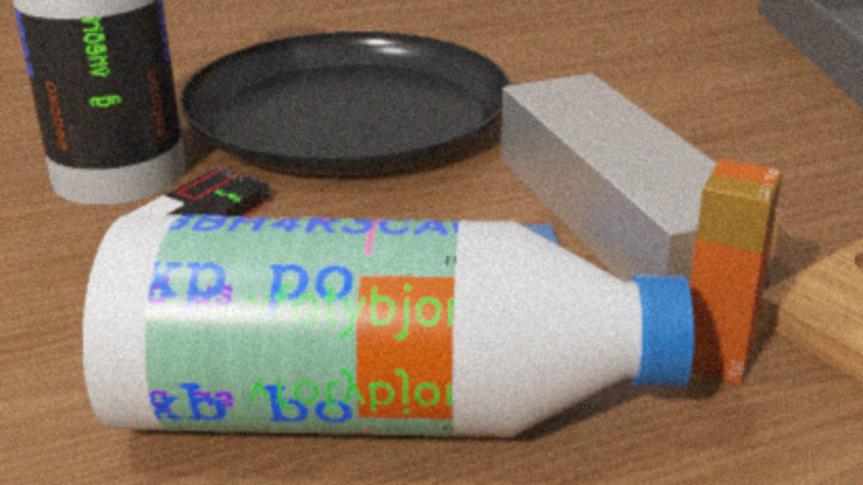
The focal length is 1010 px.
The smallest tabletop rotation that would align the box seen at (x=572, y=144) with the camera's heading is 20°.
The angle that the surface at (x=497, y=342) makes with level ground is 61°.
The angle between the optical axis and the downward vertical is 59°.
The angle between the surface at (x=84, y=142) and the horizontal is 90°.
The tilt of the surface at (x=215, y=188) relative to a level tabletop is 0°.
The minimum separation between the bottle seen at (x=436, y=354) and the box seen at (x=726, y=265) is 0.7 centimetres.
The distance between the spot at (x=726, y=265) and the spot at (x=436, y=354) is 8.9 centimetres.
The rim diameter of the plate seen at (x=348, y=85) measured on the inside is 14.4 centimetres.
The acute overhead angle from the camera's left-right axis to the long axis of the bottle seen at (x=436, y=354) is 4°.
